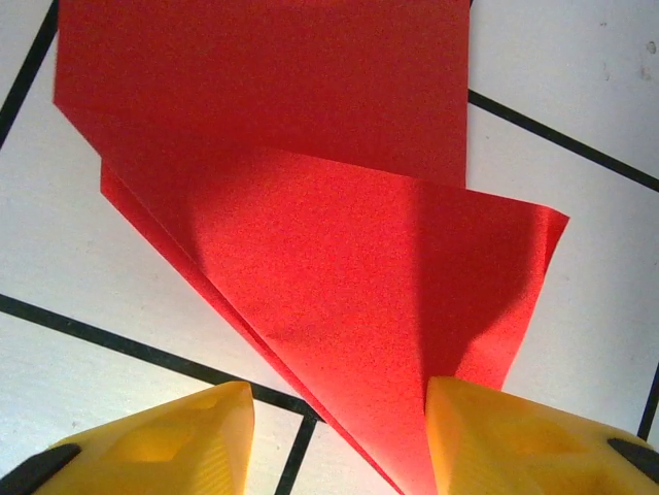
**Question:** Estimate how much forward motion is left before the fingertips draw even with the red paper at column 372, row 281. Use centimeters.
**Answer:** 2.6 centimeters or so.

